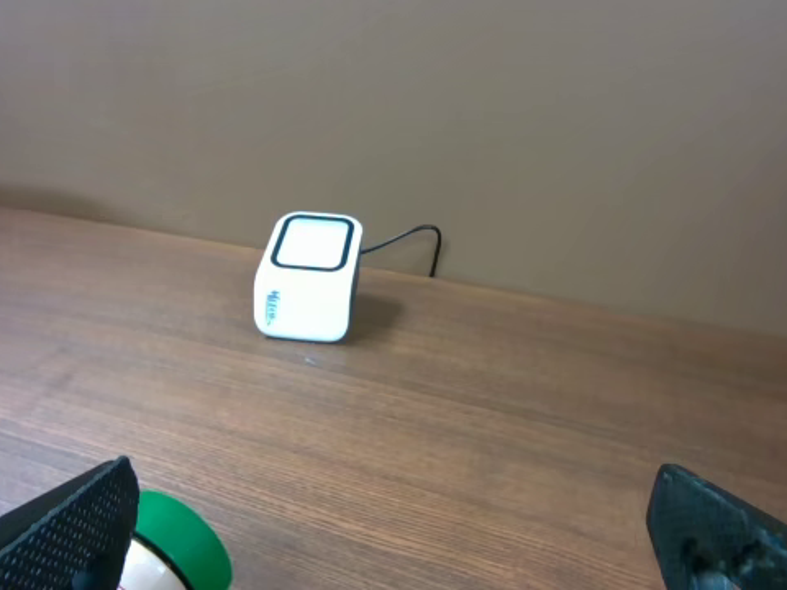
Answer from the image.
Input: What forward advance puts the fingertips level with the white scanner at column 305, row 284? (in mm)
Output: 368
Input: Tell the distance of the fingers tips to the green lid at column 174, row 530. (in mm)
Output: 178
Input: Which way to the white scanner at column 305, row 284 from the tool tip, left or right?
Output: left
